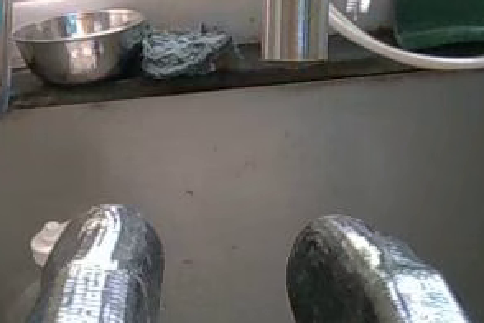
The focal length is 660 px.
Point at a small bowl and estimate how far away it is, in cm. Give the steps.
Position in the image: (74, 48)
Opposite edges: (24, 59), (144, 35)
Size in the image = √((144 − 24)² + (59 − 35)²) = 122 px
Physical size ≈ 7.7 cm
Distance from the camera = focal length × physical size / size in the image = 660 × 7.7 / 122 = 41.7 cm
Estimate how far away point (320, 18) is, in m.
0.23
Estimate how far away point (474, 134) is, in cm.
42.8
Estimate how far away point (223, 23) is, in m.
0.44
